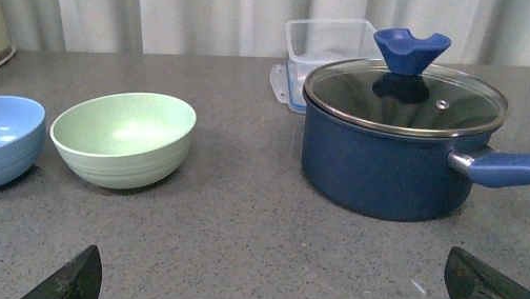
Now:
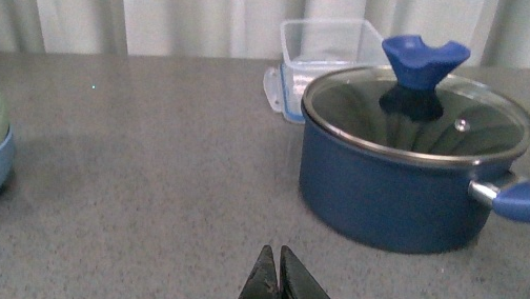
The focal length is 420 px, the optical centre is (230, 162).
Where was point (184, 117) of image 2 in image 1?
[197, 108]
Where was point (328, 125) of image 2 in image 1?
[326, 106]
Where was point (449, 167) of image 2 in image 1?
[430, 139]
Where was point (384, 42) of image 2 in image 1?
[375, 34]
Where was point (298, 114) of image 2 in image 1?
[301, 104]
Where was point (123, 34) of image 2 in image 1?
[139, 34]
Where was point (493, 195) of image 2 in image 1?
[468, 163]
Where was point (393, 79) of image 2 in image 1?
[385, 67]
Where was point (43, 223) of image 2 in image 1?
[73, 194]
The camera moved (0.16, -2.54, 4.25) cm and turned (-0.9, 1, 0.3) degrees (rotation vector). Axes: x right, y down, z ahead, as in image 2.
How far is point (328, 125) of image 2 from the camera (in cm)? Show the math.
In image 1: (326, 106)
Lens distortion: small
Corrected for the turn = (326, 106) rotated by (0.9, -1, -0.3) degrees = (318, 99)
Shift in y = 99 - 125 = -26 px
Pixels from centre = 99 - 162 = -63 px
Depth = (focal length * move down - pixels from centre * move ahead) / shift = (420 * (-2.54) - (-63) * 4.25) / (-26) = (-1066.8 - (-267.75)) / (-26) = -799.05 / (-26) = 30.7 cm
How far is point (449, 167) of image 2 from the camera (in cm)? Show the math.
In image 1: (430, 139)
Lens distortion: small
Corrected for the turn = (430, 139) rotated by (0.9, -1, -0.3) degrees = (421, 132)
Shift in y = 132 - 167 = -35 px
Pixels from centre = 132 - 162 = -30 px
Depth = (focal length * move down - pixels from centre * move ahead) / shift = (420 * (-2.54) - (-30) * 4.25) / (-35) = (-1066.8 - (-127.5)) / (-35) = -939.3 / (-35) = 26.8 cm
